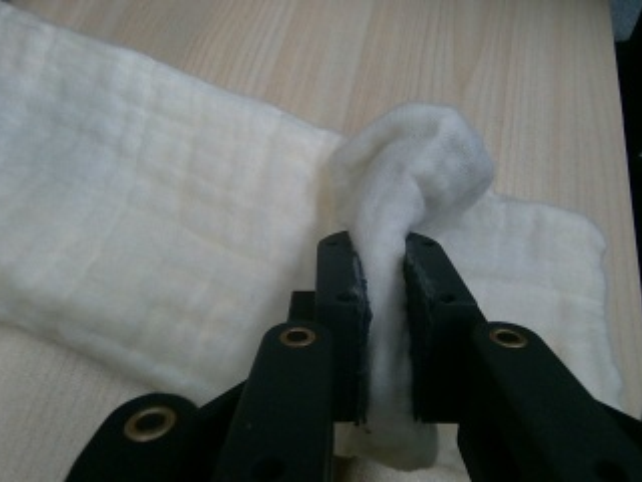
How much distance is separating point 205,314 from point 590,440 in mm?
91

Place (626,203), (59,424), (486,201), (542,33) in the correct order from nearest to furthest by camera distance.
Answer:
(59,424), (486,201), (626,203), (542,33)

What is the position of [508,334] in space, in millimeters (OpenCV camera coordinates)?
(30, 15, 69)

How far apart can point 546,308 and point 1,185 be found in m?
0.15

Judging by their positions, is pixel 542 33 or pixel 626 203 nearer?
pixel 626 203

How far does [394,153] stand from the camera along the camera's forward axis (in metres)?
0.12

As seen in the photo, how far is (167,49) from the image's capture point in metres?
0.15

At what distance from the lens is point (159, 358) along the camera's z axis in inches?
4.29

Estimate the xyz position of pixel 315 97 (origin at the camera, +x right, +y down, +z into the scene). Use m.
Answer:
(-0.002, -0.049, 0.149)

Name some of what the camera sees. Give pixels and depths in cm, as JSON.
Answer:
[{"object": "cloth", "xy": [414, 171], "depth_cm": 11.3}]

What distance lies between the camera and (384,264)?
0.316 ft

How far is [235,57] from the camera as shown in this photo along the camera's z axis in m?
0.15

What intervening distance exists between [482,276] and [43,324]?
110mm

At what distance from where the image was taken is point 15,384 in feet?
0.34

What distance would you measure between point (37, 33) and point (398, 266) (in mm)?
138

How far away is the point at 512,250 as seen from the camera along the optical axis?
0.380 feet

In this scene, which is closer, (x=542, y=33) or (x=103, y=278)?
(x=103, y=278)

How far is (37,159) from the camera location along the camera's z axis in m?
0.12
